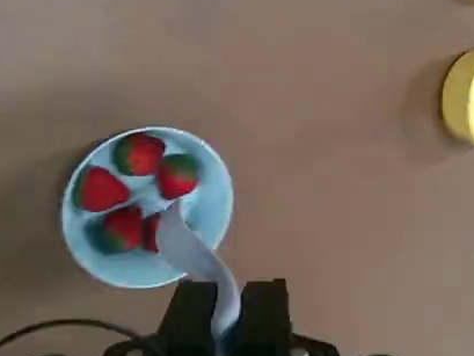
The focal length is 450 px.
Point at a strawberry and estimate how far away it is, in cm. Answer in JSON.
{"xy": [99, 190], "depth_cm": 31.2}
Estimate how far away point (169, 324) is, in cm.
12.1
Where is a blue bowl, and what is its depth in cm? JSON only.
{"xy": [206, 205], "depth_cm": 35.8}
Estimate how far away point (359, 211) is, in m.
0.471
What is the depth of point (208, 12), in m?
0.350
